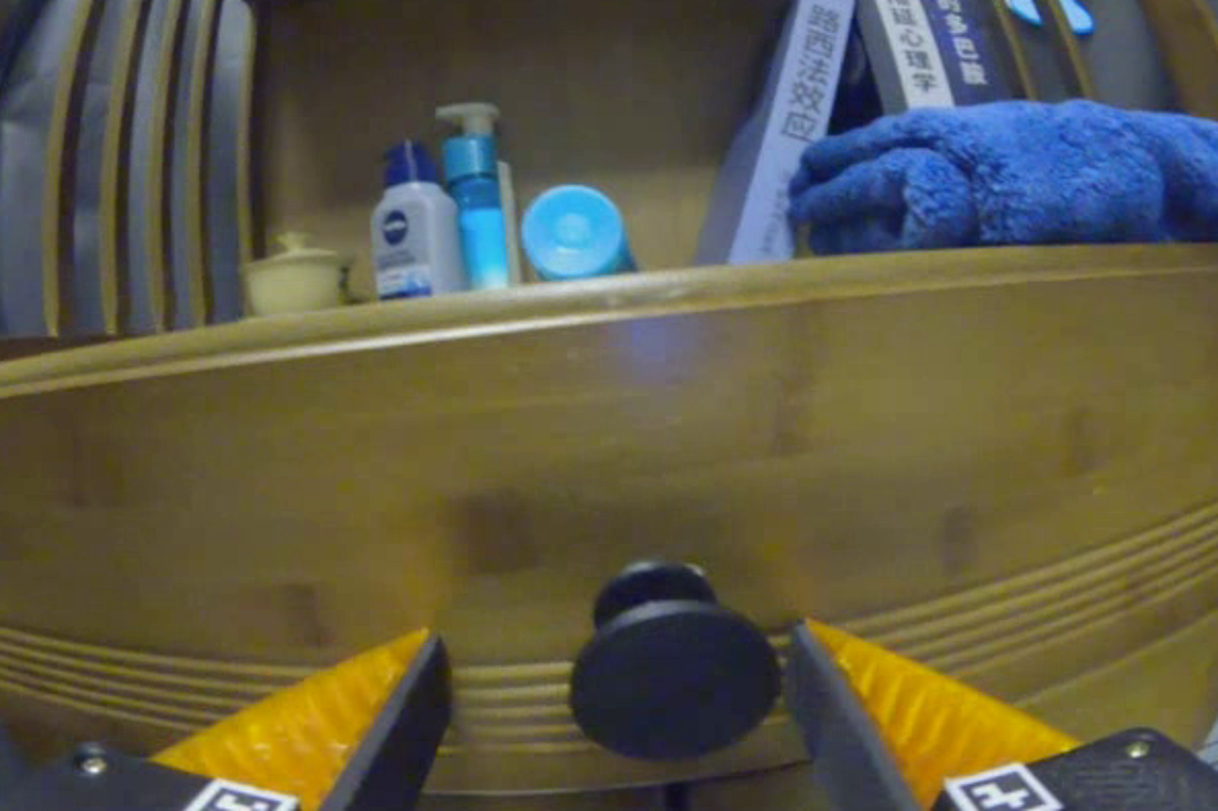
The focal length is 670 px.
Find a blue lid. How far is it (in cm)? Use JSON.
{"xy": [576, 235], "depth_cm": 19.6}
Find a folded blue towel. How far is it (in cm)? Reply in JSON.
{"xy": [1030, 171], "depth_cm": 15.9}
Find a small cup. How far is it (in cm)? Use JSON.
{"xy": [298, 278], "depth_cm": 39.4}
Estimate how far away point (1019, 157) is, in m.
0.160
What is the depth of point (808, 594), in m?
0.146
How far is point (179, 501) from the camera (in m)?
0.132
